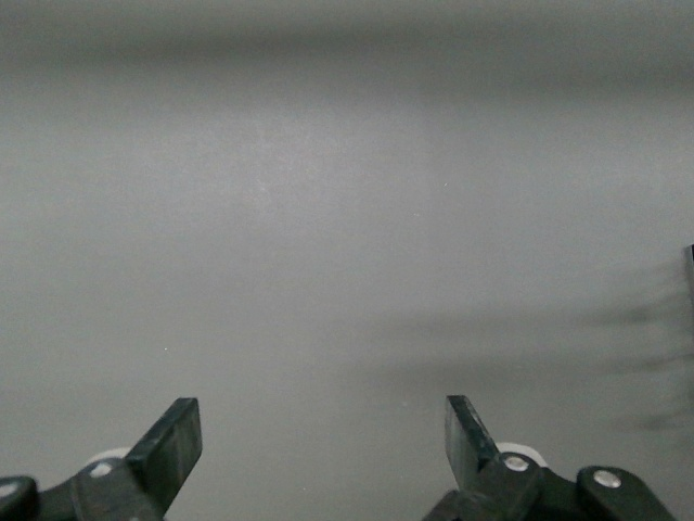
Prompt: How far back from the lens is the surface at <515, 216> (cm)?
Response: Approximately 53.1 cm

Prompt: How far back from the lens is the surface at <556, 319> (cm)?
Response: Approximately 54.2 cm

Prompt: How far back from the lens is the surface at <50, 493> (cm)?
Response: Approximately 10.5 cm

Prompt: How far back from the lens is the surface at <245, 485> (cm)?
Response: Approximately 57.8 cm

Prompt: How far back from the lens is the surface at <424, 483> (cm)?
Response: Approximately 56.9 cm

